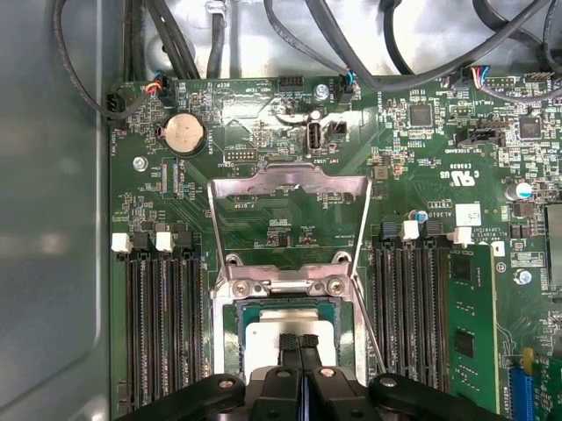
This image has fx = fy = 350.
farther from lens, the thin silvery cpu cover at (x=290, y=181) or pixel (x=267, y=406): the thin silvery cpu cover at (x=290, y=181)
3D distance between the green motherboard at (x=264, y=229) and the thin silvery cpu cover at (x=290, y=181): 3 centimetres
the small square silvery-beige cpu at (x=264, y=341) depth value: 17 centimetres
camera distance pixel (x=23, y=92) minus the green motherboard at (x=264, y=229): -6 centimetres
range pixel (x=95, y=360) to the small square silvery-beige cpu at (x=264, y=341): 8 centimetres
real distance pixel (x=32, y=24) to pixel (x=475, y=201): 21 centimetres
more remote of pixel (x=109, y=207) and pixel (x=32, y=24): pixel (x=109, y=207)
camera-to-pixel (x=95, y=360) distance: 16 centimetres
